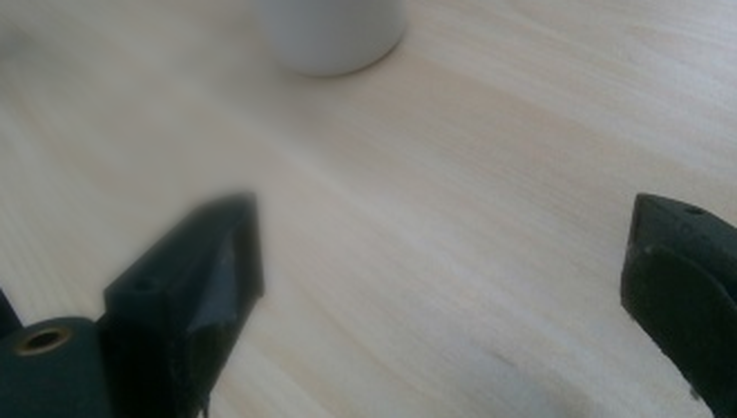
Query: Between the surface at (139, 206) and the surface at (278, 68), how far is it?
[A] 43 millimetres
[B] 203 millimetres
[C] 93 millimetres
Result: C
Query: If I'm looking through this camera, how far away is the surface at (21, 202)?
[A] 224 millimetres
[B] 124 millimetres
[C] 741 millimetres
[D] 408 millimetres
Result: A
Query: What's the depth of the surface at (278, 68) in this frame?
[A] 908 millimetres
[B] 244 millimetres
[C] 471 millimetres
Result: B
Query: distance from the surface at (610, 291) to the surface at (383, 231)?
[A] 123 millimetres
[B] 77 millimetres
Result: B
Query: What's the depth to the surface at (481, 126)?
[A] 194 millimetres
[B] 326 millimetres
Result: A
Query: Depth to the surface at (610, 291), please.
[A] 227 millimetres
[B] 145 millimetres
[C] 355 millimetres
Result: B
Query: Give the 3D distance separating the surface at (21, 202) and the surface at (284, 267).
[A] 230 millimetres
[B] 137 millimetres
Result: B
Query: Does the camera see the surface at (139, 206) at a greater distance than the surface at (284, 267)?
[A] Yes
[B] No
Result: A
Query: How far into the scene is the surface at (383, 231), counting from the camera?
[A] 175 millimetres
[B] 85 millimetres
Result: A
